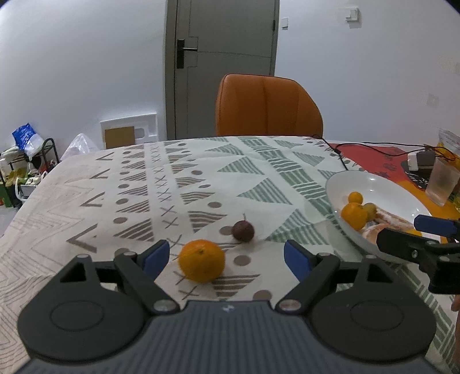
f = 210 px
Operator: If you swept your gaze across the photo from one side edge to the other, which edge, left or right, should you start from to reach the white plate at column 377, row 190 as early as possible?
Robot: Right
Operator: In a vertically flipped version of this photo, is the white plate at column 377, row 190 on the right or left?
Robot: Right
